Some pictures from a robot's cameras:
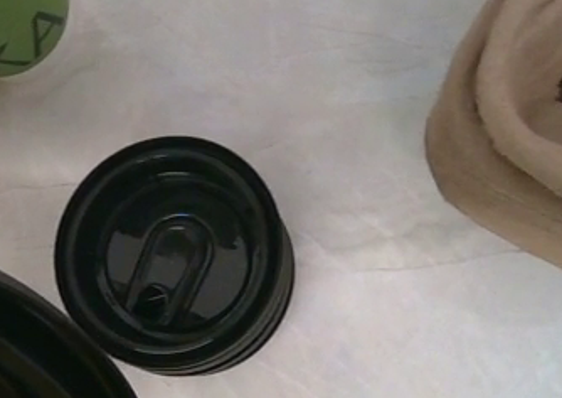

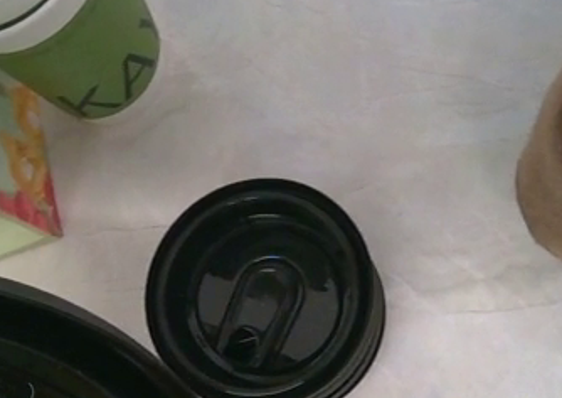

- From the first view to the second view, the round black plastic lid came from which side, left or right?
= left
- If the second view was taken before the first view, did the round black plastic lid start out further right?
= yes
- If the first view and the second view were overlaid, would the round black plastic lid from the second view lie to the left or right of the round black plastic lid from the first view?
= right
